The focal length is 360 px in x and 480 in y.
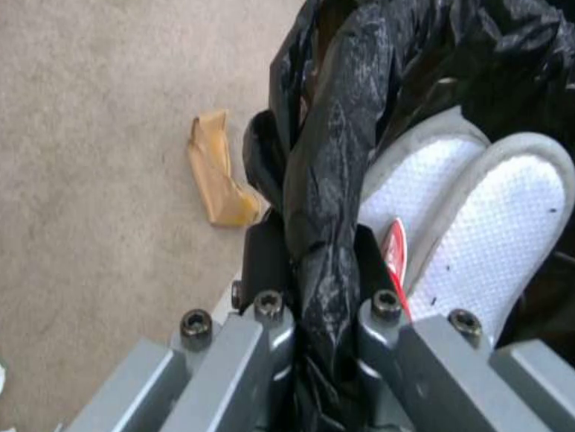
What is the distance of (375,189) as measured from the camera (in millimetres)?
193

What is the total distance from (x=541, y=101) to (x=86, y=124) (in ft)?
2.054

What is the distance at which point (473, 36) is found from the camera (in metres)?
0.172

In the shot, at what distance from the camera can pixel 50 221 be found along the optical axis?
0.507 m

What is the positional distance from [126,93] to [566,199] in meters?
0.677

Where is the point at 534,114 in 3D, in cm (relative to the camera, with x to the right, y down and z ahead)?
(13.5, -4.2, 20.4)

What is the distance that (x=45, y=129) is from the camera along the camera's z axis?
0.551 m

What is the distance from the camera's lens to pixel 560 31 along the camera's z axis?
0.179 meters

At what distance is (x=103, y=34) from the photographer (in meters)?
0.692

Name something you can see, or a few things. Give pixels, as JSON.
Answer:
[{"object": "liner", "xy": [330, 176]}]

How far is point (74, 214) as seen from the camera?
532mm

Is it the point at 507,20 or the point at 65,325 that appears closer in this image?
the point at 507,20

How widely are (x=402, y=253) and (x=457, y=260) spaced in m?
0.030

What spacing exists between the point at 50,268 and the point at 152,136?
0.260 metres

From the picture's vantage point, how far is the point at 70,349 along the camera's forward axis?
0.462m

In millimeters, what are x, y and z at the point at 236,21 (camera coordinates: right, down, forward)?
(-138, -393, 978)

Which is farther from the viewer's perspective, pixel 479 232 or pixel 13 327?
pixel 13 327
